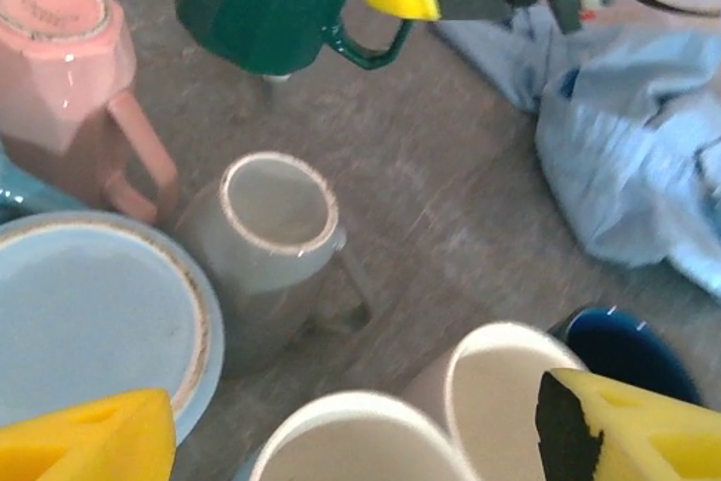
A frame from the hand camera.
Ignoring the half of the frame that the part of the blue plate at (53, 334) is in, which half remains to look at, left or right?
(A) left
(B) right
B

Suppose the image is mirrored so that its top and bottom trade places. Is the pink upturned mug at (39, 33) then on the right or left side?
(A) left
(B) right
A

If we keep only the pixel columns to the left of the grey mug at (271, 234)'s center, is the pink upturned mug at (39, 33)'s center kept?
(A) no
(B) yes
B

Reading the photo as a north-up map, which of the pink upturned mug at (39, 33) or the grey mug at (271, 234) would you reach first when walking in from its northern edge?
(A) the grey mug
(B) the pink upturned mug
B

